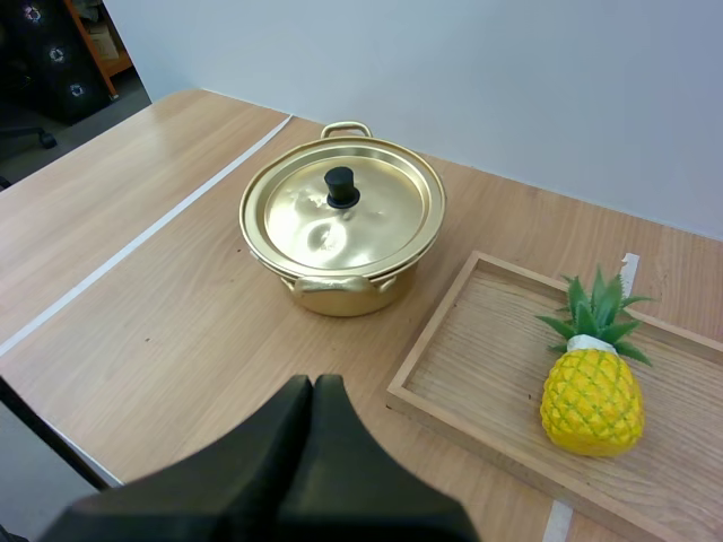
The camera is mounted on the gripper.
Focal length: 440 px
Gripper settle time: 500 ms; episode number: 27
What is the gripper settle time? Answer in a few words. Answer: 500 ms
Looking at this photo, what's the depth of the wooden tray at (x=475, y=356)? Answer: approx. 34.4 cm
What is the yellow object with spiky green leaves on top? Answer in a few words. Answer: A toy pineapple
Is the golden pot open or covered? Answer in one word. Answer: Covered
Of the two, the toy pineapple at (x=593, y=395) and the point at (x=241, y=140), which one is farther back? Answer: the point at (x=241, y=140)
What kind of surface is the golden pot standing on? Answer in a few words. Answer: A light wooden tabletop
